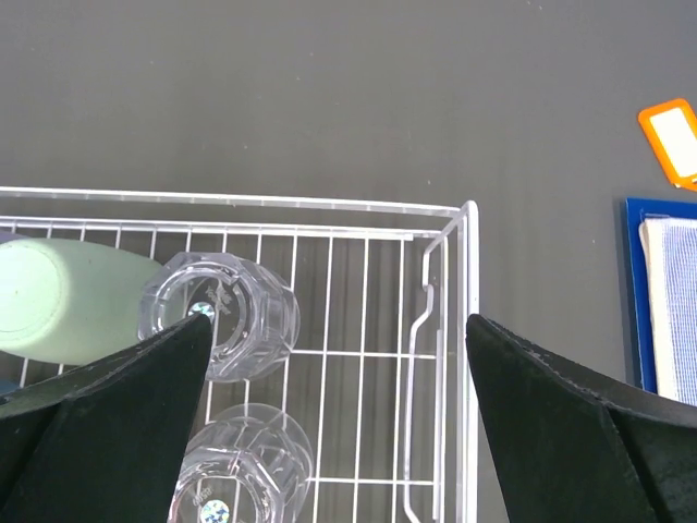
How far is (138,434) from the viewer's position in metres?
0.10

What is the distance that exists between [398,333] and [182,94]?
285 millimetres

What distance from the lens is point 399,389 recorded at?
335 millimetres

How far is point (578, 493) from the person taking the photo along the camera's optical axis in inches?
3.08

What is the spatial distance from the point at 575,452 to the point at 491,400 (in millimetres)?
44

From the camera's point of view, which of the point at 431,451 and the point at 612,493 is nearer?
the point at 612,493

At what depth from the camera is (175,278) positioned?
0.719 feet

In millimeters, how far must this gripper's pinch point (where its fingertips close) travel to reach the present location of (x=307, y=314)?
202

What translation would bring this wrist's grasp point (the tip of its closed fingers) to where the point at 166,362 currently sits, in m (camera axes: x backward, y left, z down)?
(0.038, 0.044, 0.005)

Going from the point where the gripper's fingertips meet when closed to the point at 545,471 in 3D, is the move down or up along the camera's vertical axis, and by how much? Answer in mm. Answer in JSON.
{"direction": "down", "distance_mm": 25}

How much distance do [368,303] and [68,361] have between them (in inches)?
8.21

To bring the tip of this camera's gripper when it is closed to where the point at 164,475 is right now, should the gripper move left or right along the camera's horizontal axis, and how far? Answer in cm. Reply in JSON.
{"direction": "left", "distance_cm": 4.4}

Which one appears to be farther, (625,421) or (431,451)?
(431,451)

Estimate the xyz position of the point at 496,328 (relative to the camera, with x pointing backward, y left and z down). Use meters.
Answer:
(-0.125, -0.044, 0.019)

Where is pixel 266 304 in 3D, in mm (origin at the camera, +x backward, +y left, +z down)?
(-228, 44, 21)

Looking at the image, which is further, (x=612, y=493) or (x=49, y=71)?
(x=49, y=71)

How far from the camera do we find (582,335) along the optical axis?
348 millimetres

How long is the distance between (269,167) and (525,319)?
0.824 ft

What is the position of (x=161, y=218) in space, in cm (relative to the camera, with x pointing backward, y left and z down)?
(-36.1, 15.9, -4.0)

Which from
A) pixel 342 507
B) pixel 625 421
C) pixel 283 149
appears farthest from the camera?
pixel 283 149

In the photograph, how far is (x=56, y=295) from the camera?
0.651 feet

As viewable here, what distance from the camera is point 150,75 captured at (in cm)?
38.5

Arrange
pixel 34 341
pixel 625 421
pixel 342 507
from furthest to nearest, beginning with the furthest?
pixel 342 507
pixel 34 341
pixel 625 421

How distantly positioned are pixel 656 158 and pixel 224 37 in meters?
0.41

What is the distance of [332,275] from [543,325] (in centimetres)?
17.9

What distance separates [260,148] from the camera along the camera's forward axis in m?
0.37

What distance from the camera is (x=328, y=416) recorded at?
33.2 centimetres
